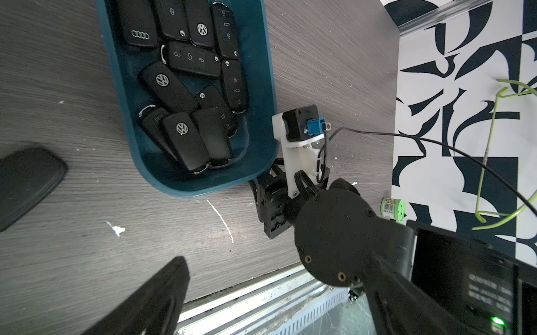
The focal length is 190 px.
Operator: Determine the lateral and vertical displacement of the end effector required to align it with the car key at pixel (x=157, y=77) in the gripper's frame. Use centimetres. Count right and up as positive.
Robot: -12.2, 7.3
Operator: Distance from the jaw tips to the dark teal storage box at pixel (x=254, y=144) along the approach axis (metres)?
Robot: 0.202
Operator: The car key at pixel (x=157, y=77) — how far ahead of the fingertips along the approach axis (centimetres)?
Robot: 15.4
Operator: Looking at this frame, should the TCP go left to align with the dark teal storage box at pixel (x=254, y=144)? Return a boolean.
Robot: true
